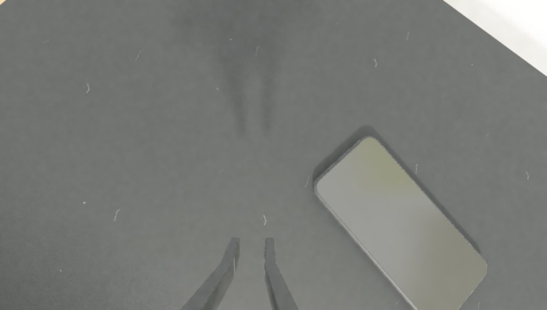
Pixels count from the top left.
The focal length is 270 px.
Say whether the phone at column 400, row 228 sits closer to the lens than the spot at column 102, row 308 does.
no
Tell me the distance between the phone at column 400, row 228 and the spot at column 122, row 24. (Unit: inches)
The spot at column 122, row 24 lies at a distance from the phone at column 400, row 228 of about 11.9 inches.
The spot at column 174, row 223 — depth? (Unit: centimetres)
The distance between the lens and the spot at column 174, row 223 is 21.6 centimetres.
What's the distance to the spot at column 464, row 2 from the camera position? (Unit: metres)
Looking through the camera, the spot at column 464, row 2 is about 0.537 metres away.
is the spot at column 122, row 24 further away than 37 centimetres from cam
no
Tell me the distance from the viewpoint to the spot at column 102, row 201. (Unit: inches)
The camera sees the spot at column 102, row 201 at a depth of 8.4 inches.
